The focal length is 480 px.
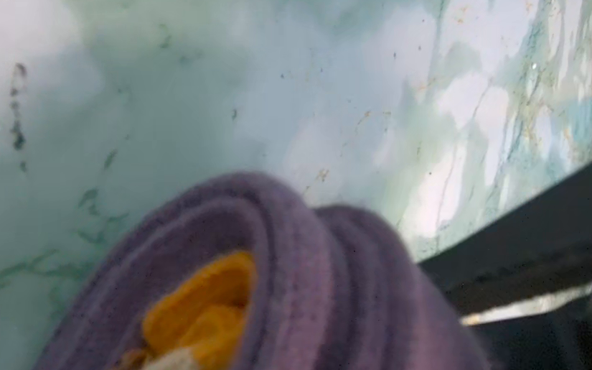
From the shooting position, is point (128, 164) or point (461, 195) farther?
point (461, 195)

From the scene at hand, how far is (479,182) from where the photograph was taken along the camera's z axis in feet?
0.719

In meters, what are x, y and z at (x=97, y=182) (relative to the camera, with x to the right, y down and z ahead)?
(-0.034, 0.000, 0.079)

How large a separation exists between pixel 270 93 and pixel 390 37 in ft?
0.195

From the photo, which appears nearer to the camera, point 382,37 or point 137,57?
point 137,57

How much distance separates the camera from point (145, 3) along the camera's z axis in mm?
88

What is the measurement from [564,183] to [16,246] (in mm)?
85

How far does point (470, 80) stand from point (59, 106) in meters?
0.173

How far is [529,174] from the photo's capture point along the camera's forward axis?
0.910ft

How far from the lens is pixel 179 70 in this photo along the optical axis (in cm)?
9.4

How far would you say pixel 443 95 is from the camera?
19.0 centimetres

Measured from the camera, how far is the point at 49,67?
7.3cm

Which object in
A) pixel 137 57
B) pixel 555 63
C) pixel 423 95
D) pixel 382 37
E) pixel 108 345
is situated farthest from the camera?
pixel 555 63

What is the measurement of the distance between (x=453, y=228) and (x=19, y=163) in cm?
16.7

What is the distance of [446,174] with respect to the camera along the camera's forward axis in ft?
0.632

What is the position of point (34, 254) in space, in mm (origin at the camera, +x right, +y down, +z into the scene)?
(-41, 10, 70)

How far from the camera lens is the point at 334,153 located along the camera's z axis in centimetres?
13.5
